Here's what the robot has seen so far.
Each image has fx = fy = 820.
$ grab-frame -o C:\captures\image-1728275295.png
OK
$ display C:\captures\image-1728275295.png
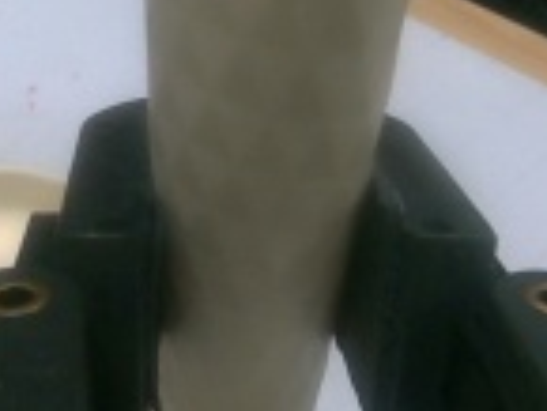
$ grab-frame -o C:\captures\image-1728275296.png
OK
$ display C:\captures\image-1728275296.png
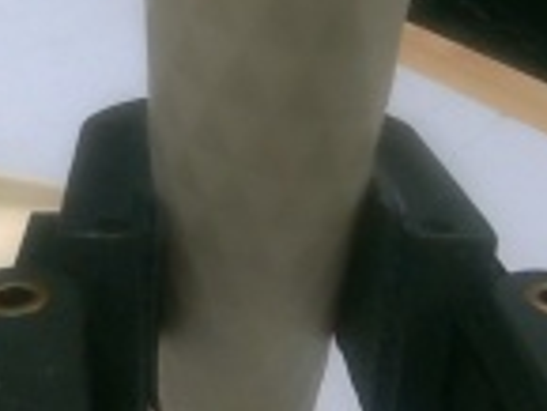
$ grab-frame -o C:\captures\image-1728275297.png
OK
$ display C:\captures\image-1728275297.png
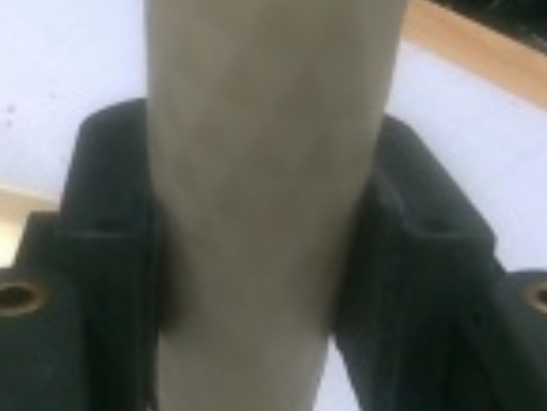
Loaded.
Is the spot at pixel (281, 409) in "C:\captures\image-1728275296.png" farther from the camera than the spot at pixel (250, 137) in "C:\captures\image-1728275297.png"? yes
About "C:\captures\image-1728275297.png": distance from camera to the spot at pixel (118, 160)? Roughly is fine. approx. 9 cm
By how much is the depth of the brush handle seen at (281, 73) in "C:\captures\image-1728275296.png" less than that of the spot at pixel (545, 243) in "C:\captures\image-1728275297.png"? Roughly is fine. 30 cm
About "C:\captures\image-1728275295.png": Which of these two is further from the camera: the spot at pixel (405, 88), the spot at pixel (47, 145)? the spot at pixel (405, 88)
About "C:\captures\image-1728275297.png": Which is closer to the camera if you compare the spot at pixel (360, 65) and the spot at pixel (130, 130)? the spot at pixel (360, 65)
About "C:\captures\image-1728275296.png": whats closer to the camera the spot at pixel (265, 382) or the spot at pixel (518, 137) the spot at pixel (265, 382)
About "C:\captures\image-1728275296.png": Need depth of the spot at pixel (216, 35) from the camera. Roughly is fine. approx. 7 cm
